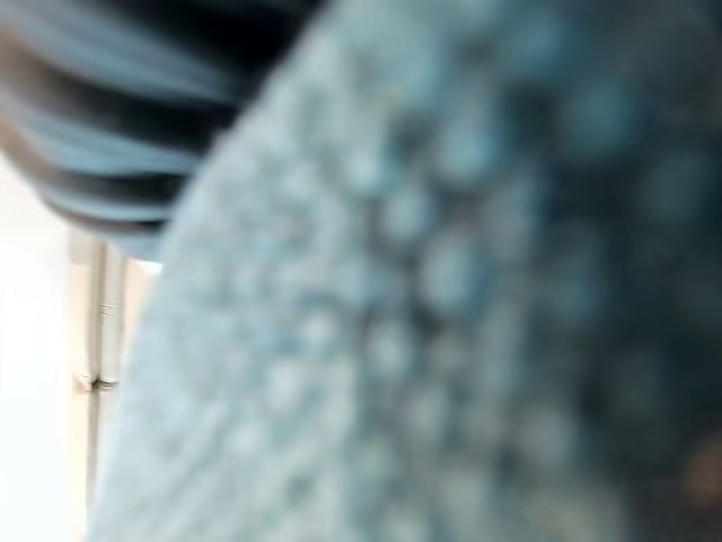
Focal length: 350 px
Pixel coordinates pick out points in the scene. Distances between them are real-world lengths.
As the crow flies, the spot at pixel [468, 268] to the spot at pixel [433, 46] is 4.6 centimetres.
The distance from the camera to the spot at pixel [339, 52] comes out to 8.1 centimetres.
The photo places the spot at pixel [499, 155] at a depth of 7.0 centimetres.
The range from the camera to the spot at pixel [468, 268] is 7.1 centimetres.
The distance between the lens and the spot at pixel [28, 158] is 7.4 centimetres.
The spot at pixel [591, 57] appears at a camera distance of 6.4 centimetres.
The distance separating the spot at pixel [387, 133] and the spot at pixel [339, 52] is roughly 2.2 centimetres.
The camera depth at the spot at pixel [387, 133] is 7.9 centimetres.
